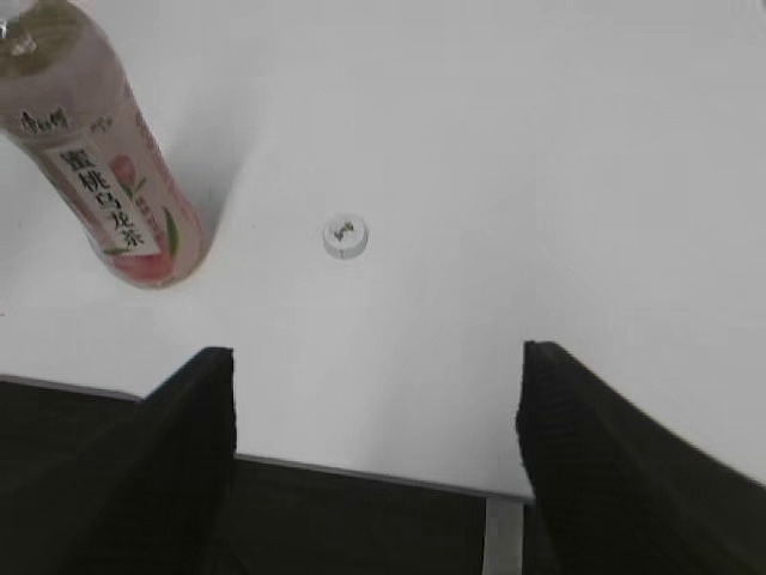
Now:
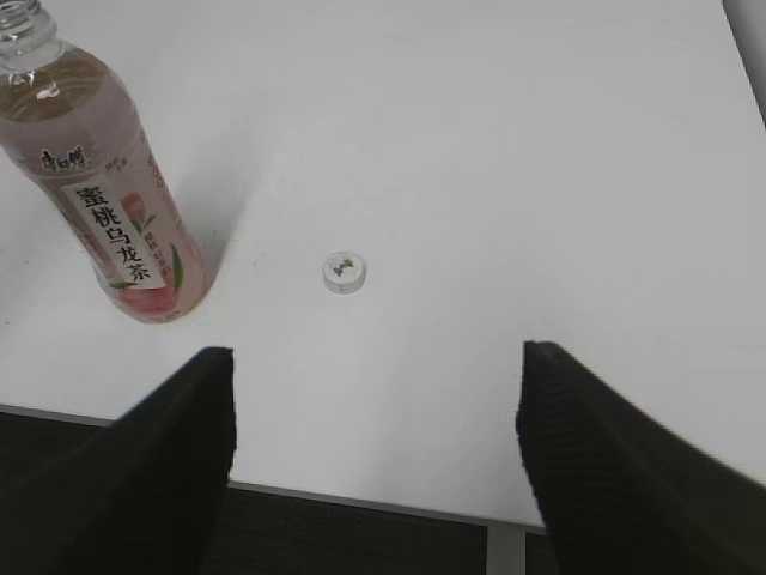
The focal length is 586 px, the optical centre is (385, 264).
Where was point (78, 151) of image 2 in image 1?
[59, 111]
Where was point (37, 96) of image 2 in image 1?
[12, 52]
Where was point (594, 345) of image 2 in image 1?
[604, 314]
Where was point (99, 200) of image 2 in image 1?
[86, 164]
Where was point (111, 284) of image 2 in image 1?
[105, 250]
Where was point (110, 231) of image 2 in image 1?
[100, 196]
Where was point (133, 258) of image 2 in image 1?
[125, 223]
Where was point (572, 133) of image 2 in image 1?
[587, 89]
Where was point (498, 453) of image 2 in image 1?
[504, 425]
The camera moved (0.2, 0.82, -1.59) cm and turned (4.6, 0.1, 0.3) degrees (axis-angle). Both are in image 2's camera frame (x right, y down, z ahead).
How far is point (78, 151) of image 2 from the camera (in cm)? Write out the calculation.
Same point in image 1: (59, 111)
Lens distortion: small
Without the rotation = (59, 111) rotated by (-4.6, -0.1, -0.3) degrees = (63, 162)
Parallax in x = 63 - 78 = -15 px
Pixels from centre = 63 - 385 = -322 px
Depth = (focal length * move right - pixels from centre * move ahead) / parallax = (586 * 0.2 - (-322) * (-1.59)) / (-15) = (117.2 - 511.98) / (-15) = -394.78 / (-15) = 26.3 cm
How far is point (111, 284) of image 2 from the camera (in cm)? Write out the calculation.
Same point in image 1: (105, 250)
Lens distortion: small
Without the rotation = (105, 250) rotated by (-4.6, -0.1, -0.3) degrees = (103, 299)
Parallax in y = 299 - 284 = 15 px
Pixels from centre = 299 - 264 = 35 px
Depth = (focal length * move down - pixels from centre * move ahead) / parallax = (586 * 0.82 - 35 * (-1.59)) / 15 = (480.52 - (-55.65)) / 15 = 536.17 / 15 = 35.7 cm
